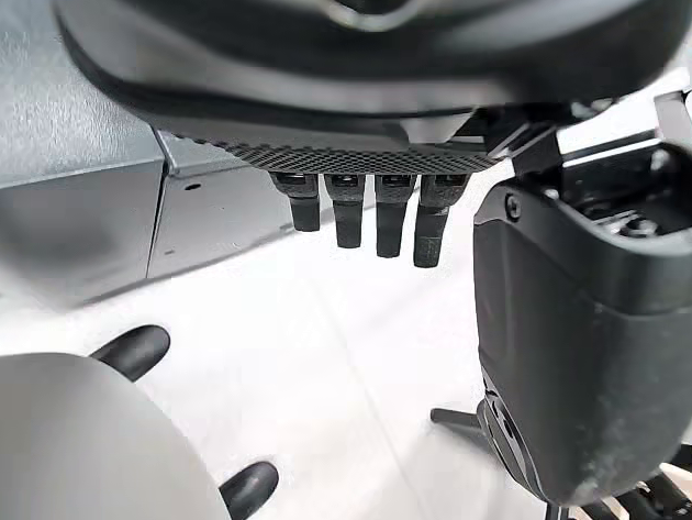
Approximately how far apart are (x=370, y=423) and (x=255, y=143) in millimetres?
608

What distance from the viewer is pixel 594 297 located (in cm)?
5.2

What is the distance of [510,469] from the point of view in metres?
0.106

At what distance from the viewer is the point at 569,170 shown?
0.053 metres

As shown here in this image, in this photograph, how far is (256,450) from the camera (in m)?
0.535

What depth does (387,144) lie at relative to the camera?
0.062 m

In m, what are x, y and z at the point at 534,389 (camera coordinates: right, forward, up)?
(0.041, 0.070, -0.028)

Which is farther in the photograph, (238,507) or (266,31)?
(238,507)

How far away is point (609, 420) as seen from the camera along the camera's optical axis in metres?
0.058

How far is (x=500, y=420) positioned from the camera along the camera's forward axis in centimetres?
10.0

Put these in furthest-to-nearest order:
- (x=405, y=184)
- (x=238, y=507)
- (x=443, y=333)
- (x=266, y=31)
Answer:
(x=443, y=333) > (x=238, y=507) > (x=405, y=184) > (x=266, y=31)

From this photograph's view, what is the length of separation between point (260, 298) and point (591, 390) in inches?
21.45

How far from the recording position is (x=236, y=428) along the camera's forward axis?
1.747 ft

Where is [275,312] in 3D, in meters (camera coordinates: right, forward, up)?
(-0.118, 0.571, -0.090)

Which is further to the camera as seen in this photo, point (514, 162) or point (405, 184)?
point (405, 184)

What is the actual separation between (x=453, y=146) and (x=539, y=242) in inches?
1.00

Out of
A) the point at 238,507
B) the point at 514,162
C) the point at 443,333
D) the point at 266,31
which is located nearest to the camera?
the point at 266,31

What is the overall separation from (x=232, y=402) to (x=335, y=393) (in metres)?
0.168

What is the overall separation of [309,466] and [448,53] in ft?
2.078

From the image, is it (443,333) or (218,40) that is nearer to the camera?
(218,40)

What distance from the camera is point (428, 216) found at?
0.150m

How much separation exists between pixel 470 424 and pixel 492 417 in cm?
56.6

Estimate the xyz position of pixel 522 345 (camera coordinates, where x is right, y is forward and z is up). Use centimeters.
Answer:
(3.9, 7.1, -1.9)
